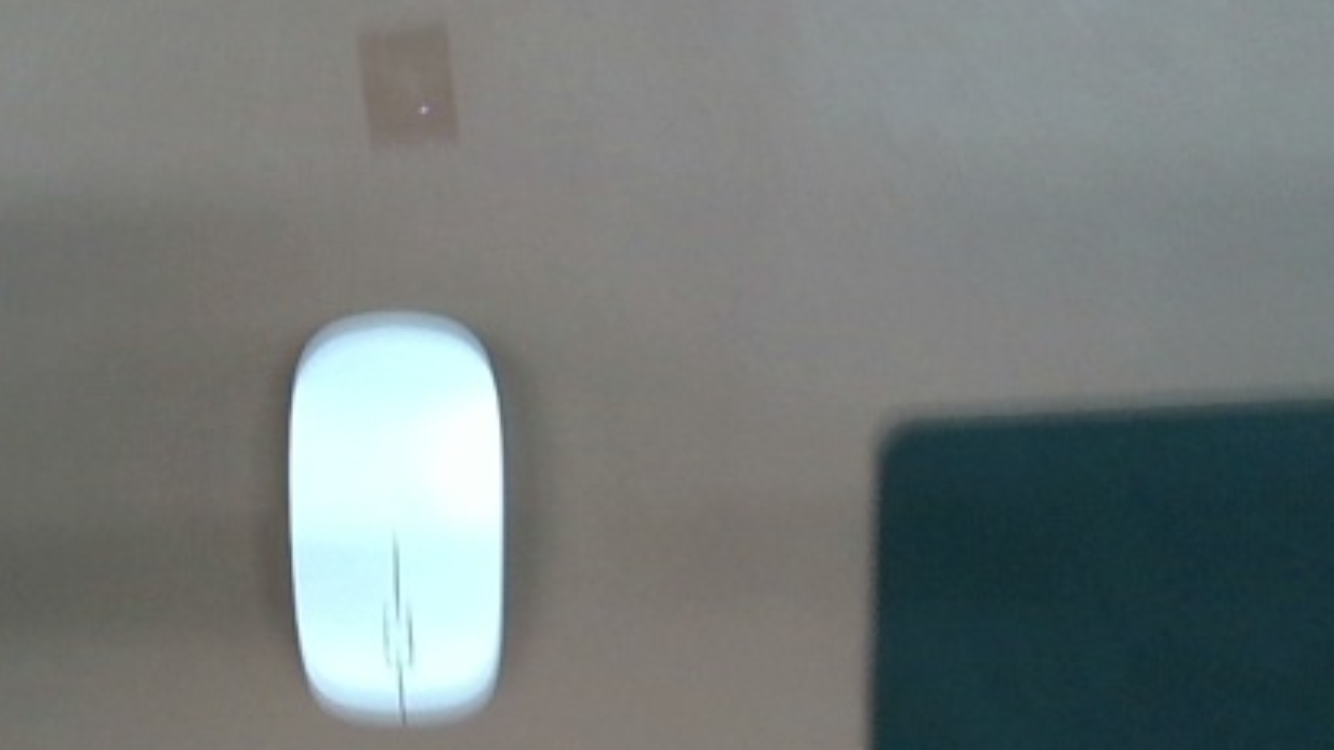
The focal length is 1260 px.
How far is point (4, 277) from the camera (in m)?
0.348
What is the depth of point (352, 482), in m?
0.346
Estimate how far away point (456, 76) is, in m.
0.338
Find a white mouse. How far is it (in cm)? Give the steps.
Position in the image: (397, 410)
Edge pixels: (395, 313), (395, 722)
Apparent size = 722 − 313 = 409 px
Actual size ≈ 12.0 cm
Distance from the camera = focal length × actual size ÷ apparent size = 1260 × 12.0 ÷ 409 = 37.0 cm
